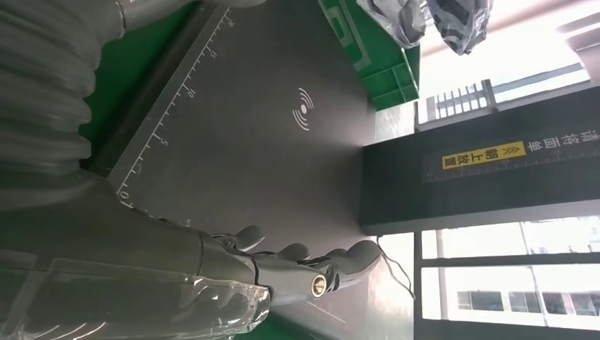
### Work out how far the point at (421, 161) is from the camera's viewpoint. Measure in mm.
Roughly 422 mm.

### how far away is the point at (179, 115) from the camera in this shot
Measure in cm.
Somewhere near 21.8 cm.

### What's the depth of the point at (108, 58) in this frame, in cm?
20.2 cm.

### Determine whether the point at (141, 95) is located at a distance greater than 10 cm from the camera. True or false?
True.

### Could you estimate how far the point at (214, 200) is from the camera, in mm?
That's 229 mm.

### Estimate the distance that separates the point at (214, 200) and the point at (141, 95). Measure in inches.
I'd say 3.5 in.

